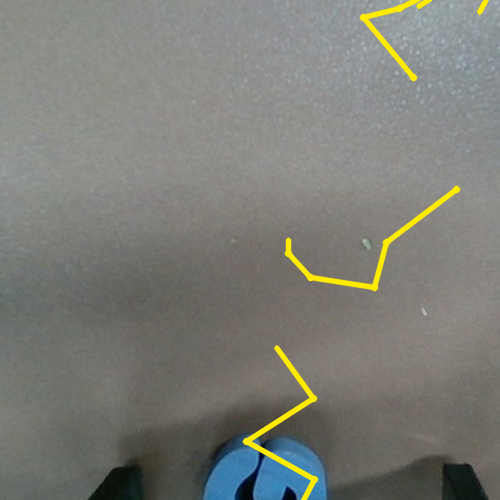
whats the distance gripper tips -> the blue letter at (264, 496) 2.4cm
